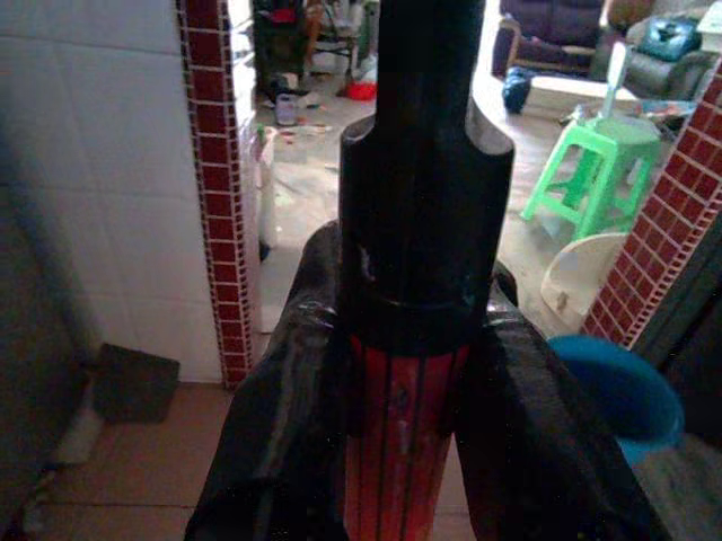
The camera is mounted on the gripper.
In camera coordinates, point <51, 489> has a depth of 850 mm.
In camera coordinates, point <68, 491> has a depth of 847 mm.
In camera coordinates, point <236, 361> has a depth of 989 mm.
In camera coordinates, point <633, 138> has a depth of 1516 mm.
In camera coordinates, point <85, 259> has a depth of 855 mm.
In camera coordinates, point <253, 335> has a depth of 995 mm.
